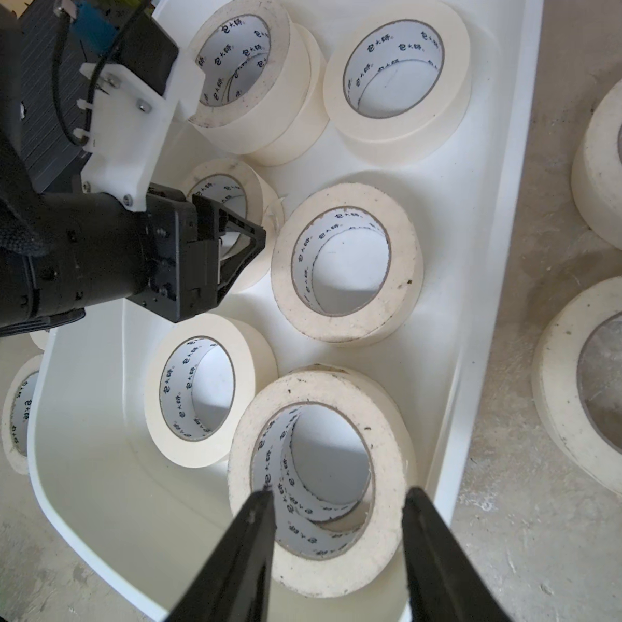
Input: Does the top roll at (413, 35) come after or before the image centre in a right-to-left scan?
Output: before
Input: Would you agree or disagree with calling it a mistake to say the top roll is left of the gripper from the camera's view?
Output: agree
